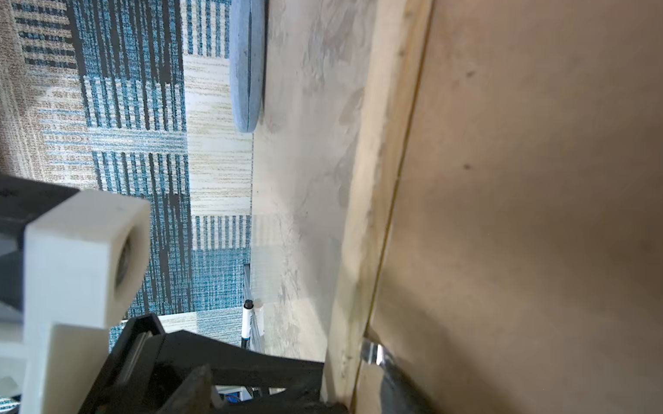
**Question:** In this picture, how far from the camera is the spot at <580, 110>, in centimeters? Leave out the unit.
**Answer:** 5.4

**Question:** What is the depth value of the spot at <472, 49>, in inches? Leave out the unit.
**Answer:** 2.8

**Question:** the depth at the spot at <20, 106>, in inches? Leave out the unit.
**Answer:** 14.5

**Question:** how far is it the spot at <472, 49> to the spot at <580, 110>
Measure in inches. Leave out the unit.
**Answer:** 1.0

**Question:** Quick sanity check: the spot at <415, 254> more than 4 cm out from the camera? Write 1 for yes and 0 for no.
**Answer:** 1

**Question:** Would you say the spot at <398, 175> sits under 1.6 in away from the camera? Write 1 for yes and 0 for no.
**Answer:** 0

